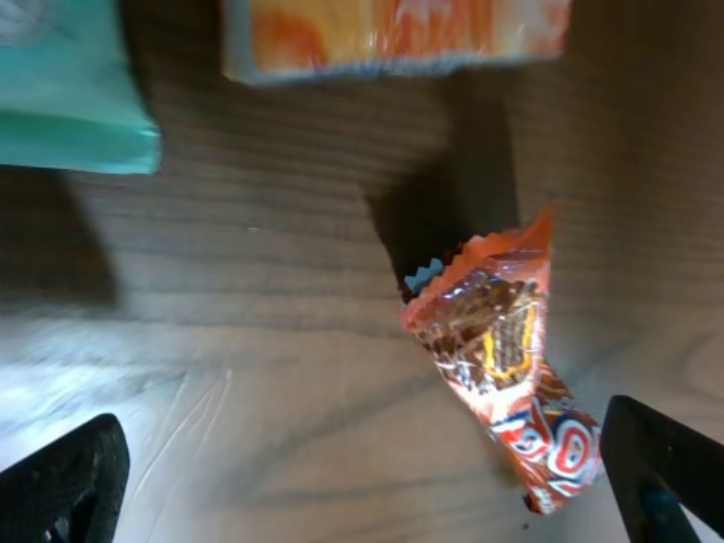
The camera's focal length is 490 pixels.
In this image, which is closer: pixel [127, 178] or pixel [322, 267]?
Pixel [127, 178].

Quick check: how far is pixel [33, 151] from pixel [9, 350]?
0.046 metres.

Distance between pixel [261, 450] and pixel [127, 178] please
0.092 metres.

is pixel [33, 151] further away than 0.05 metres from cam
Answer yes or no.
Yes.

